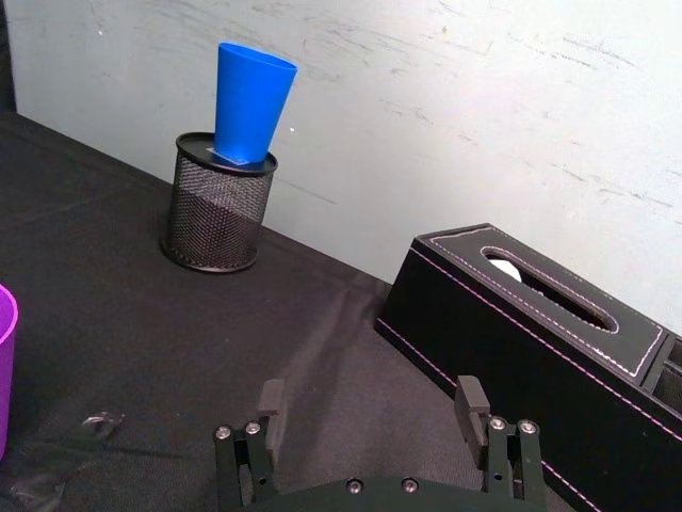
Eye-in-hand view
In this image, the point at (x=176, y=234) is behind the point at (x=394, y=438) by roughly 83 millimeters.
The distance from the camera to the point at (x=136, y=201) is 426 millimeters.
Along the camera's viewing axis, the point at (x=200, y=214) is 335 millimeters out.
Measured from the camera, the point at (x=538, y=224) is 610 millimeters away.
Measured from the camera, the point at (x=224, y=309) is 327 millimeters away.
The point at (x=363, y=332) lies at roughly 356 millimeters from the camera.
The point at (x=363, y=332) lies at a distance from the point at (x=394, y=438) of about 103 millimeters.
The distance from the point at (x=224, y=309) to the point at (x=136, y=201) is 182 millimeters.
